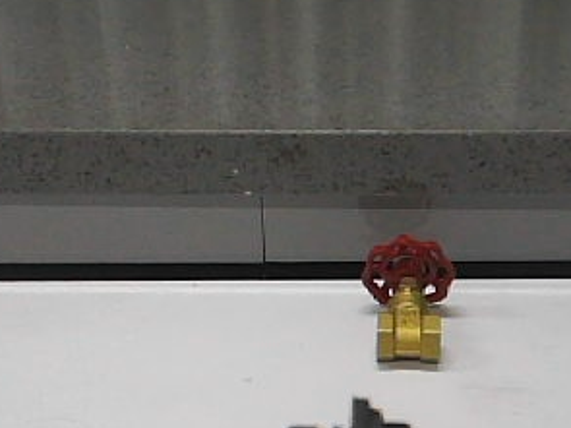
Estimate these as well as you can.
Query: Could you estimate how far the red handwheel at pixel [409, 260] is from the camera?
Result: 527 millimetres
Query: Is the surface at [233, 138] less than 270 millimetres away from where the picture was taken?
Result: No
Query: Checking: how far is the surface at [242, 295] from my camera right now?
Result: 570 millimetres
